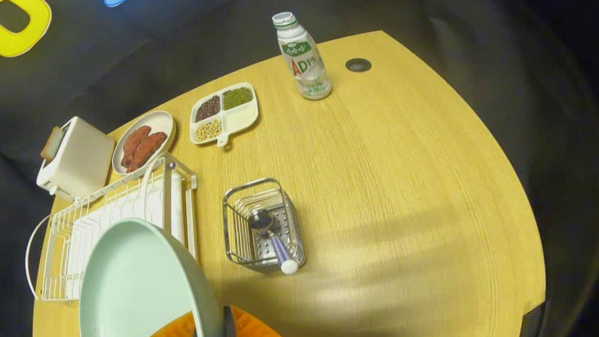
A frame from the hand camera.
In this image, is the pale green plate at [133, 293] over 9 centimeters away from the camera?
yes

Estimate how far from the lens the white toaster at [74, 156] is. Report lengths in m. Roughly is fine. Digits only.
0.46

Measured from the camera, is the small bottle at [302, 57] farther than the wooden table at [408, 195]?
yes

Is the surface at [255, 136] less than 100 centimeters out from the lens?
yes

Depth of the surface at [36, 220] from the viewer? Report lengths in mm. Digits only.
652

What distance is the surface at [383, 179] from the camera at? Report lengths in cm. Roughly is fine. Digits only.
37

